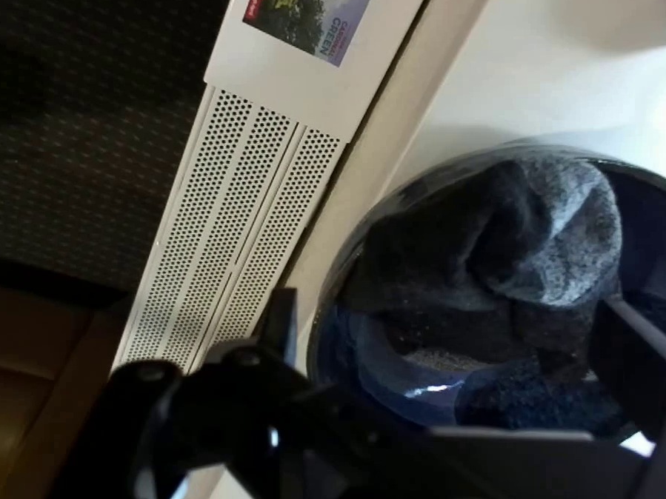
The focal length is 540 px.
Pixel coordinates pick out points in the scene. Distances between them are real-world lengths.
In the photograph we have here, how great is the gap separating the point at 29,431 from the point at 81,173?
496mm

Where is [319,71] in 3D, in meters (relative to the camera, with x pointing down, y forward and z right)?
(-0.131, 0.400, -0.010)

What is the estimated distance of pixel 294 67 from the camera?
399 millimetres

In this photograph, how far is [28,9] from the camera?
0.945m

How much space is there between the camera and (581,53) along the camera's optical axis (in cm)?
22.8

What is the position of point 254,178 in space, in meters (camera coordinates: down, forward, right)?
(-0.059, 0.450, -0.064)

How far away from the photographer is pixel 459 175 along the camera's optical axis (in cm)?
21.0

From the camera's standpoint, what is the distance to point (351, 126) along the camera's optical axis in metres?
0.422

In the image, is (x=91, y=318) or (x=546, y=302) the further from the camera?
(x=91, y=318)

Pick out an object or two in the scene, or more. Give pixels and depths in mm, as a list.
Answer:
- black sock (439, 261): 188 mm

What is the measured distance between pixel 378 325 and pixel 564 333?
0.093m

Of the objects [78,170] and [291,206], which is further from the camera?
[78,170]

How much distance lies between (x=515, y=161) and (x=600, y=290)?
0.220 feet

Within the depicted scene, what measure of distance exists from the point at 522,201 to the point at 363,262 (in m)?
0.064

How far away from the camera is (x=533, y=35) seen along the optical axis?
22.3cm

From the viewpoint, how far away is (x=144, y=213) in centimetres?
116.2

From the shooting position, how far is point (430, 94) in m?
0.241

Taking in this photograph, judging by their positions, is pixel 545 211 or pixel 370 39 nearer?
pixel 545 211
